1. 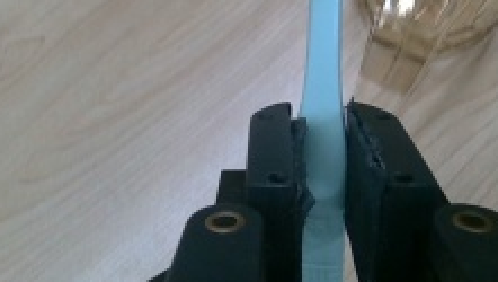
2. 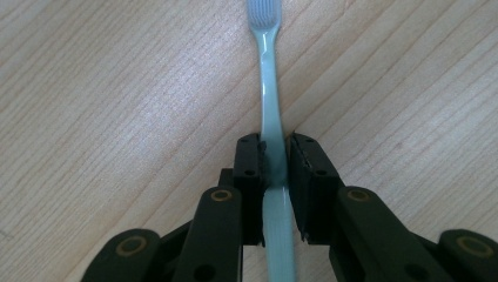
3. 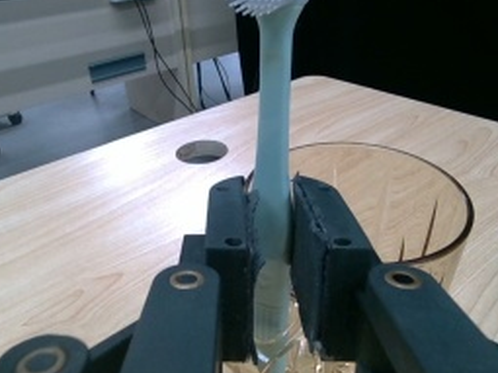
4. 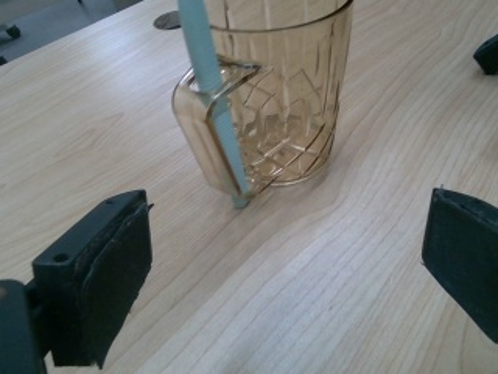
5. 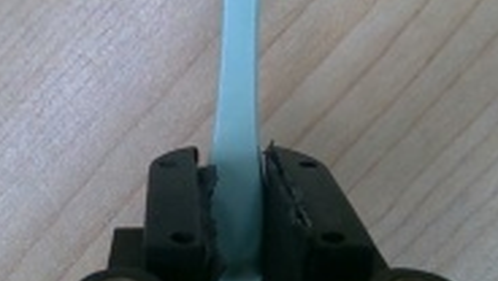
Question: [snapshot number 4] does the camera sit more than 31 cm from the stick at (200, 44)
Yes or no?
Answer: no

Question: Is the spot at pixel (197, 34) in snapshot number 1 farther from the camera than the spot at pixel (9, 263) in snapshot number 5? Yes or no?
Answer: yes

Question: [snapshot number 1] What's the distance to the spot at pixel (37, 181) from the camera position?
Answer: approx. 24.1 cm

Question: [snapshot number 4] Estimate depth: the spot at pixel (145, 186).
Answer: approx. 22.4 cm

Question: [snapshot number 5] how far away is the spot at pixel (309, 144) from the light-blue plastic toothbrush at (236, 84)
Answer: approx. 4.2 cm

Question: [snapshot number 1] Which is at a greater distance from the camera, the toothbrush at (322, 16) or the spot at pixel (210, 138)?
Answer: the spot at pixel (210, 138)

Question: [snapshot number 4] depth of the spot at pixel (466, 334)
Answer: approx. 14.6 cm

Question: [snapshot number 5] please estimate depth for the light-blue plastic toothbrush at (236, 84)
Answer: approx. 10.0 cm

